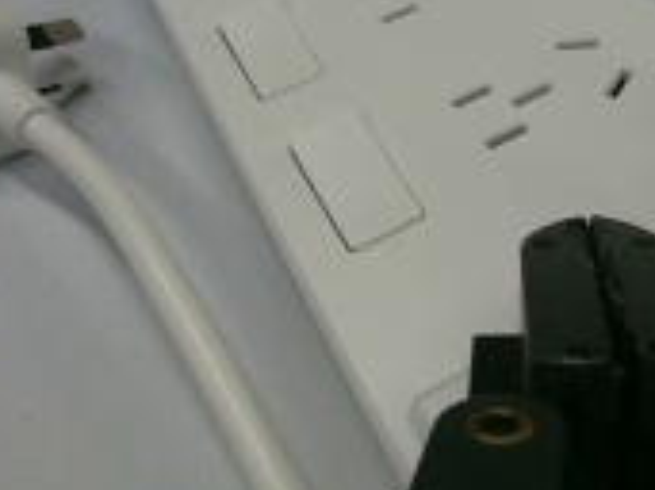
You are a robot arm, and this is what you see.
[request] What is the distance between the camera and the white power strip at pixel (511, 101)? I need it in cm. If something is missing from the image, reply 'none'.
[reply] 14.5 centimetres.
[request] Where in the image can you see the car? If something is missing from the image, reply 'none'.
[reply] none
